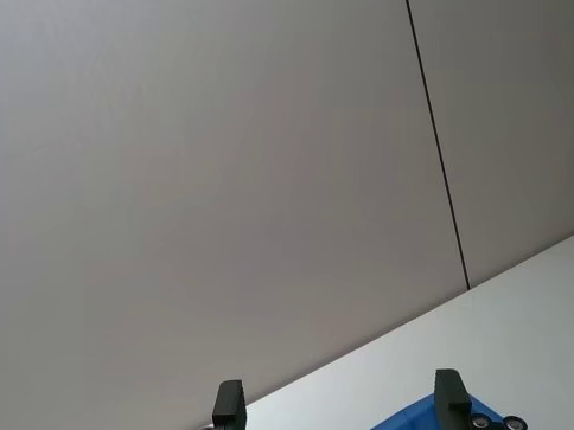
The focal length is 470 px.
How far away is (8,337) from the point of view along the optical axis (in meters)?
0.476

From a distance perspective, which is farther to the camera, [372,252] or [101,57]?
[372,252]

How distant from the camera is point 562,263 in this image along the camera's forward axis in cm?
64.9

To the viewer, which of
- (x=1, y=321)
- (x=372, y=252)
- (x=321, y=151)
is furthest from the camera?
(x=372, y=252)

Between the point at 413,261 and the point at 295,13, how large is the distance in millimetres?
347

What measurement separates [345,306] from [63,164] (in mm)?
366

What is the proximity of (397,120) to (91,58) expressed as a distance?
0.355 meters

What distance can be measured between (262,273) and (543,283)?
1.268 ft

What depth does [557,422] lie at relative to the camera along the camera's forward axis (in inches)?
15.55

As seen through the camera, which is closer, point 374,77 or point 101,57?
point 101,57

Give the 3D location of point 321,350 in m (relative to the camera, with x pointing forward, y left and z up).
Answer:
(0.601, -0.046, -0.176)

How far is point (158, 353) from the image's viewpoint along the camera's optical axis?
52.9 cm

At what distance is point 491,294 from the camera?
0.634 metres

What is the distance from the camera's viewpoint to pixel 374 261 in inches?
24.04

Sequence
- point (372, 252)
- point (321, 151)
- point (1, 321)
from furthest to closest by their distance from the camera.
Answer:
point (372, 252)
point (321, 151)
point (1, 321)

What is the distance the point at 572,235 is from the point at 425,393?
42.7 centimetres

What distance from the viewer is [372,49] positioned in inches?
22.45

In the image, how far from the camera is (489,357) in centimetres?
50.9

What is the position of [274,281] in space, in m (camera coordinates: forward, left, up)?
(0.566, 0.015, -0.081)

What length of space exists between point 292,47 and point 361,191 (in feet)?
0.622

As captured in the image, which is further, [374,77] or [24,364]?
[374,77]

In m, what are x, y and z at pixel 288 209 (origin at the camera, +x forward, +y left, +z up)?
(0.560, -0.003, 0.007)

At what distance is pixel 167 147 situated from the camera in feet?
1.657
